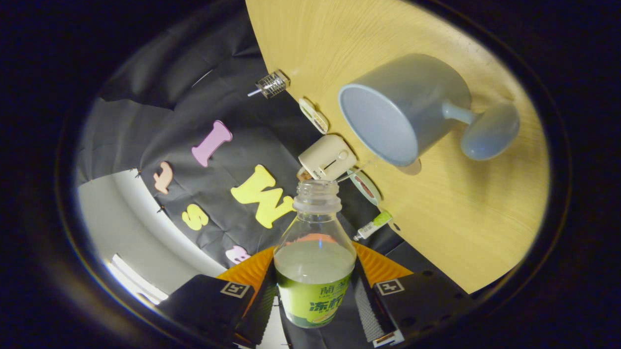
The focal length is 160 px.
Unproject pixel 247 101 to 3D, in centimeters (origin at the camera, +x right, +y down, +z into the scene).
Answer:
(-32.9, -43.8, 70.6)

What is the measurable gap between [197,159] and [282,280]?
992 mm

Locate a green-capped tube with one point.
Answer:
(373, 225)

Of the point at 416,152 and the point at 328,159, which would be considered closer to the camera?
the point at 416,152

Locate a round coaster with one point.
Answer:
[490, 131]

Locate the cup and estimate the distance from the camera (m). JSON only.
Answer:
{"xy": [404, 109], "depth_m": 0.066}

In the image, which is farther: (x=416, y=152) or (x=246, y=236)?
(x=246, y=236)

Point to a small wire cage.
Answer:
(272, 83)

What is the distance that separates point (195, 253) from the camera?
0.977 meters

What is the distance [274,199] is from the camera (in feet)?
2.783

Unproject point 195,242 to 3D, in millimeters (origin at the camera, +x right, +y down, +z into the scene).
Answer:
(-879, 580, 853)

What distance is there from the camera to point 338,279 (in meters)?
0.080

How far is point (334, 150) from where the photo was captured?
0.482 metres

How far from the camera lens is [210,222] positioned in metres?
0.847

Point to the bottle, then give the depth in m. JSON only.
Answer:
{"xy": [314, 255], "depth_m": 0.087}

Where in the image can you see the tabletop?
[469,235]

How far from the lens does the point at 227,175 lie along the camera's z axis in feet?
2.679

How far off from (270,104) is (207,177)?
23.63 inches

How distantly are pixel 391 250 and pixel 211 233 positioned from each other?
1.252 m

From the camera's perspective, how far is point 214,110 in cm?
70.9

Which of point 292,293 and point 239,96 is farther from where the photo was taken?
point 239,96

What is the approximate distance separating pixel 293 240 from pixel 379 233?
1015 millimetres

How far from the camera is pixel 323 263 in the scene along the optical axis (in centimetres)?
8.4
